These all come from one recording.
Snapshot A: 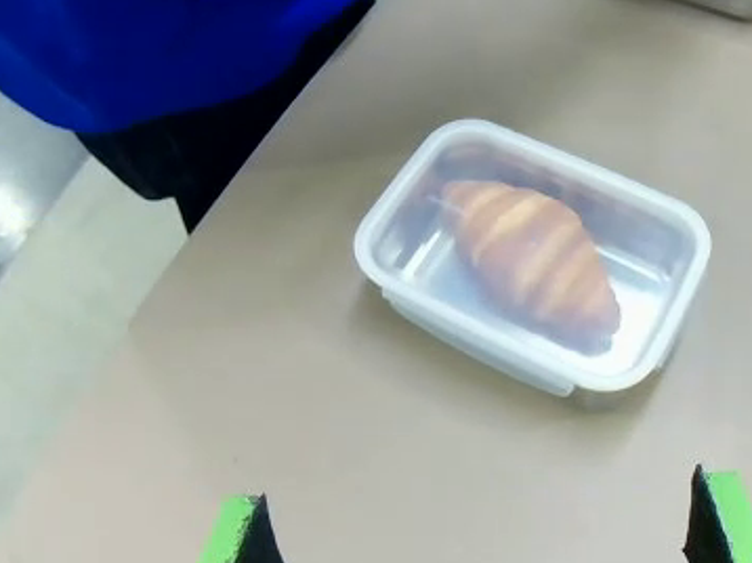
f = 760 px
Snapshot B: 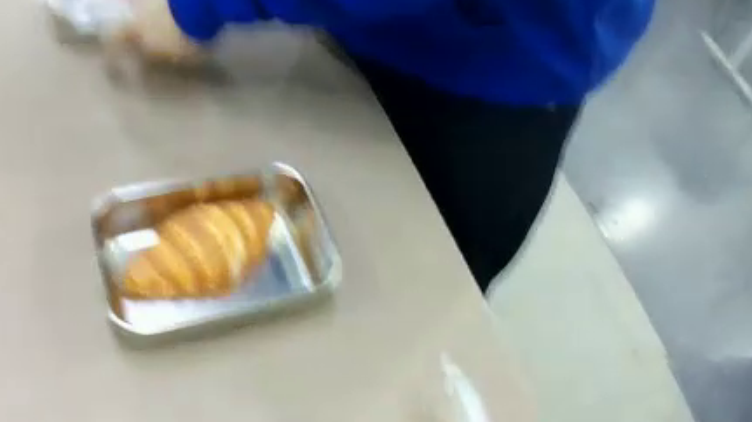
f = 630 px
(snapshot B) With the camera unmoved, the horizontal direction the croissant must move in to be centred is right.
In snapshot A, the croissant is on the right.
